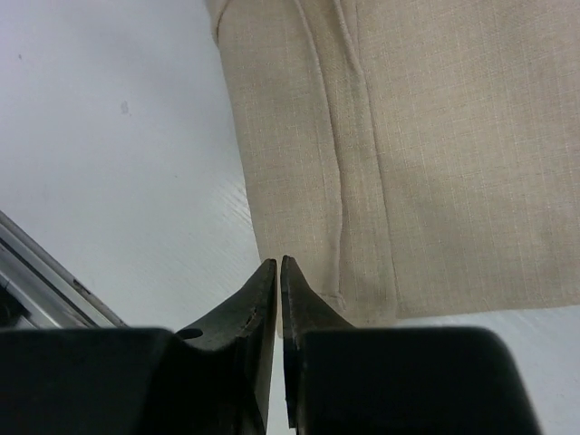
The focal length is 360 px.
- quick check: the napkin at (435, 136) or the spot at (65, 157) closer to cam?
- the napkin at (435, 136)
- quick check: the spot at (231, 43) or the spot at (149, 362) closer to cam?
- the spot at (149, 362)
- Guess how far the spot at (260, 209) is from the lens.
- 8.5 inches
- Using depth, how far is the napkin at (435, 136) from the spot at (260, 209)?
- 4.1 inches
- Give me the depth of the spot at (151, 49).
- 8.7 inches
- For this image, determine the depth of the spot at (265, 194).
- 8.4 inches
